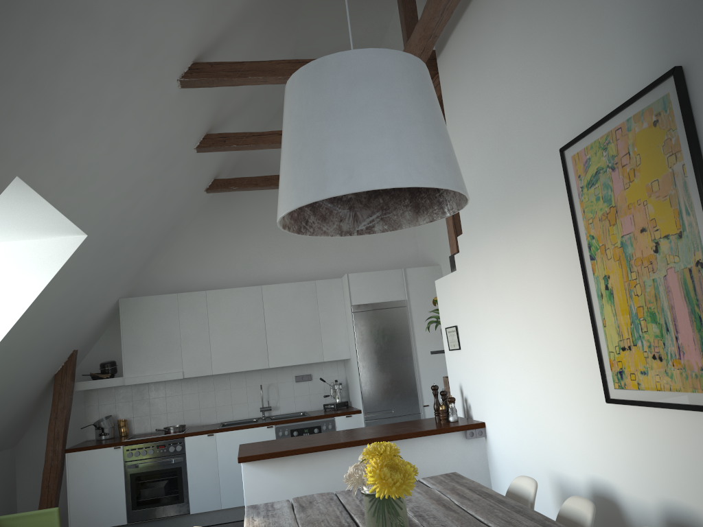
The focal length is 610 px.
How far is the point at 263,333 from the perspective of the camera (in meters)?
6.63

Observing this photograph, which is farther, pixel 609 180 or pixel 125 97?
pixel 125 97

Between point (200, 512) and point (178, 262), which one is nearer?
point (200, 512)

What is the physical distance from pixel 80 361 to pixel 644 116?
6.18 meters

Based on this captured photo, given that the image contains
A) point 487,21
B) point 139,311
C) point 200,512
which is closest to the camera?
point 487,21

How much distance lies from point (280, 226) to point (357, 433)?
2596 millimetres

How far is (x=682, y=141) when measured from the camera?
2094 mm

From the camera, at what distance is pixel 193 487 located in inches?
235

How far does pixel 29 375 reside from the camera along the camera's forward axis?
5.38 m

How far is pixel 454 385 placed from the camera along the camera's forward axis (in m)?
4.74

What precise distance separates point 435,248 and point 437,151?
4.98 meters

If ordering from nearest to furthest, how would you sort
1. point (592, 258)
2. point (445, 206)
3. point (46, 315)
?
point (445, 206) < point (592, 258) < point (46, 315)

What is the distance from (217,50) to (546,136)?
2667 mm

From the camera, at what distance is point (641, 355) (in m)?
2.42

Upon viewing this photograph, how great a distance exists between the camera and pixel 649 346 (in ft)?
7.77

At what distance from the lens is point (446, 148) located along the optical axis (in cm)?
205

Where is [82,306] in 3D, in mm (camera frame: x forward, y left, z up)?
(5509, 2432, -388)

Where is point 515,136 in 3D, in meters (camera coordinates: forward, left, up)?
(3.38, -0.91, 0.71)

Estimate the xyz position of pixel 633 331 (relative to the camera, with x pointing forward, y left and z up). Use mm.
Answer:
(2459, -1138, -273)

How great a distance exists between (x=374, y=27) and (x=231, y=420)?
4525 mm

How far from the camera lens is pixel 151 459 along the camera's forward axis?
5.96 meters

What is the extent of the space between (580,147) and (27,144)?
2.68 m

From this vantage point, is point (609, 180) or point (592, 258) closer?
point (609, 180)
